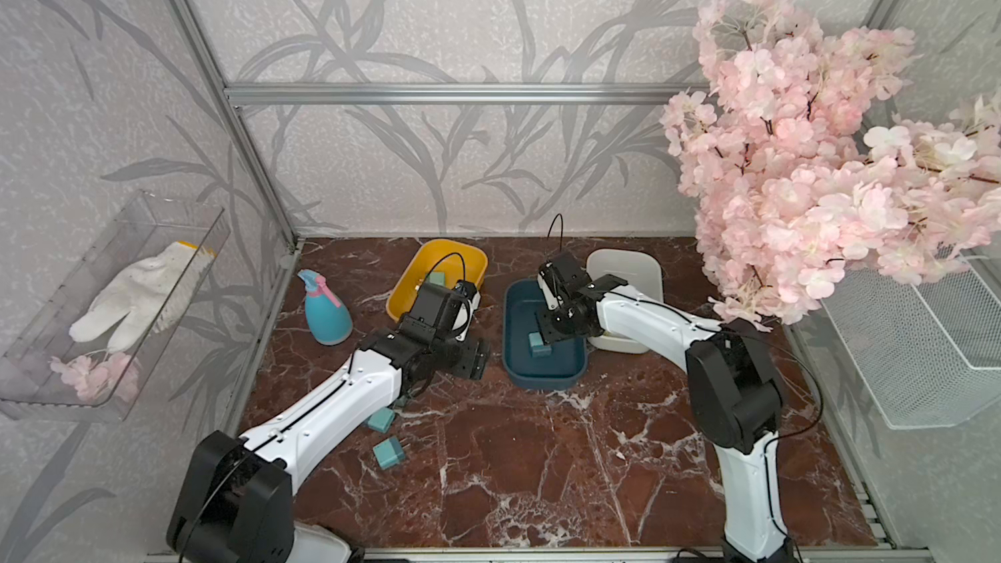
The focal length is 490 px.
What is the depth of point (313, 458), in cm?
48.1
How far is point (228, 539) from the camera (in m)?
0.432
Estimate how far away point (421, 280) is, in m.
1.127
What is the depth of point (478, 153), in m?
1.098
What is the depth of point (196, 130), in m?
0.914
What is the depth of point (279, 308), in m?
1.115
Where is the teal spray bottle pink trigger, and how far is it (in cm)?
(330, 324), 100.6 cm
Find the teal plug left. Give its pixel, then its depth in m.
(382, 420), 0.904 m
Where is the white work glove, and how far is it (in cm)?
(152, 294), 70.1 cm
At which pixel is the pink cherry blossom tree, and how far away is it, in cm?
(791, 177), 54.1 cm
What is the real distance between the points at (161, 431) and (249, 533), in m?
0.542
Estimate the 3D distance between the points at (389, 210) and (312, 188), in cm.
18.3
